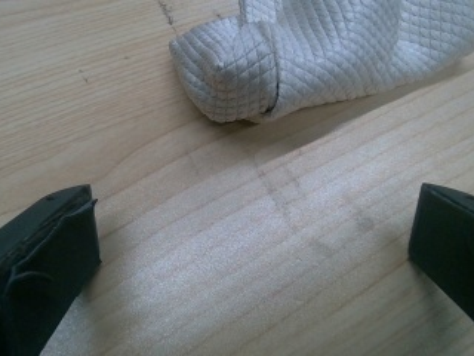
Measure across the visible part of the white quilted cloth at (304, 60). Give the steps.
Real size ≈ 10.8 cm
Endpoints: (174, 60), (455, 60)
Apparent size = 455 - 174 = 281 px
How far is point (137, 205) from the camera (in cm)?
10.5
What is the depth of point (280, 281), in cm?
9.4
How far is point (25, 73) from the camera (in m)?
0.130
